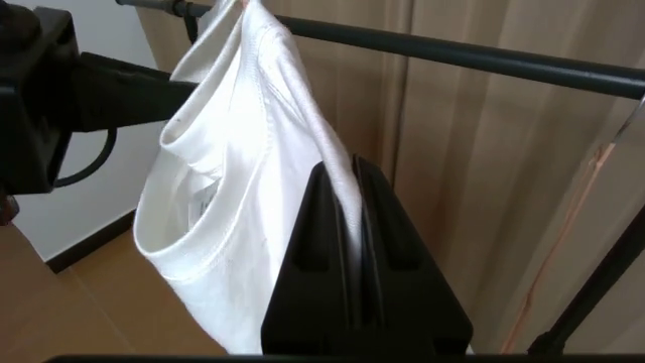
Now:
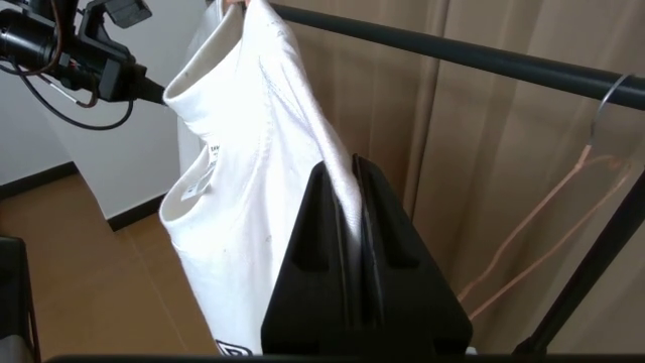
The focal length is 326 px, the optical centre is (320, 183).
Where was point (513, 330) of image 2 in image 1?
[492, 311]
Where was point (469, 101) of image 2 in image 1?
[439, 98]
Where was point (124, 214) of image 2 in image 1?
[67, 252]
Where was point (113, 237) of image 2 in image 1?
[55, 279]
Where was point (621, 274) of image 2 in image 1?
[589, 248]
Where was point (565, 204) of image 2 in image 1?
[537, 189]
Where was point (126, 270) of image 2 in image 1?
[77, 316]
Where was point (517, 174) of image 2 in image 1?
[490, 166]
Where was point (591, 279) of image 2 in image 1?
[611, 273]
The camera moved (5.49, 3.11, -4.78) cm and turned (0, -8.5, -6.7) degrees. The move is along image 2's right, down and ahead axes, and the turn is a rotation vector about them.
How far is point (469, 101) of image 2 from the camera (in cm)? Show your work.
In image 1: (439, 98)
Lens distortion: small
With the camera's turn undone = (439, 98) rotated by (0, 8.5, 6.7) degrees = (507, 110)
Shift in x = 507 - 469 = 38 px
Pixels from centre = 507 - 320 = 187 px
Depth = (focal length * move right - pixels from centre * move ahead) / shift = (326 * 5.49 - 187 * (-4.78)) / 38 = (1789.74 - (-893.86)) / 38 = 2683.6 / 38 = 70.6 cm
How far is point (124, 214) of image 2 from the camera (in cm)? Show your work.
In image 1: (67, 252)
Lens distortion: small
With the camera's turn undone = (67, 252) rotated by (0, 8.5, 6.7) degrees = (131, 221)
Shift in x = 131 - 124 = 7 px, too small to triangulate
Estimated depth ~ 170.4 cm
